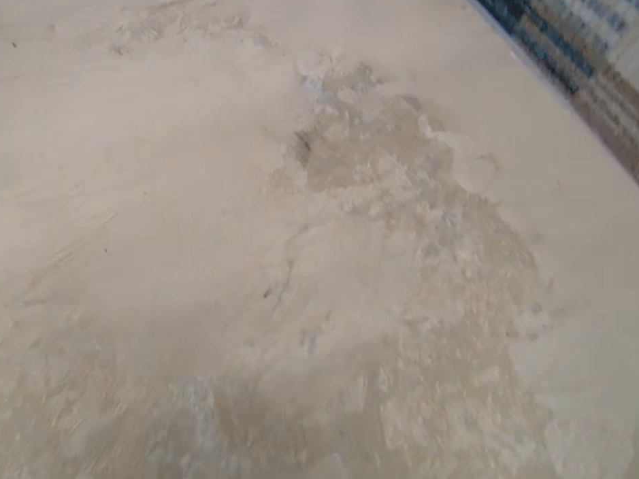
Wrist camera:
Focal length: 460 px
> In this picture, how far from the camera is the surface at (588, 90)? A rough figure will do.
14 in
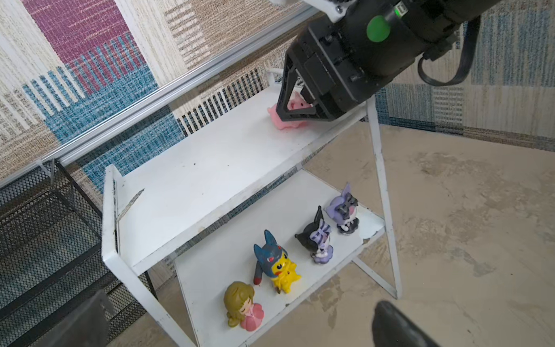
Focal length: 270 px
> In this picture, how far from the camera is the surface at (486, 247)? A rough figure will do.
20 in
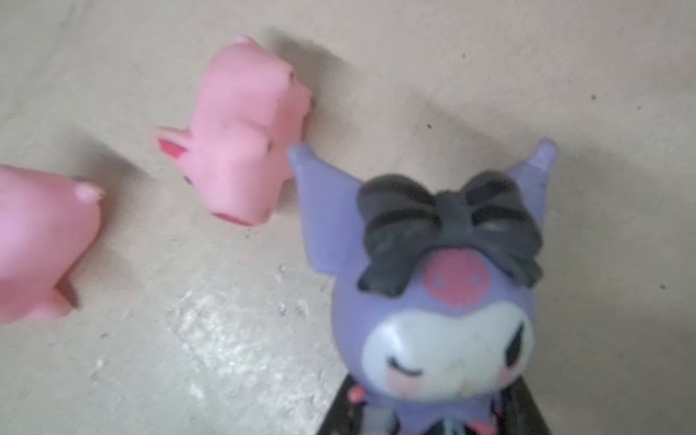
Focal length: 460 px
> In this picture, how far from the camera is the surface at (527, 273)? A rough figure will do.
3 in
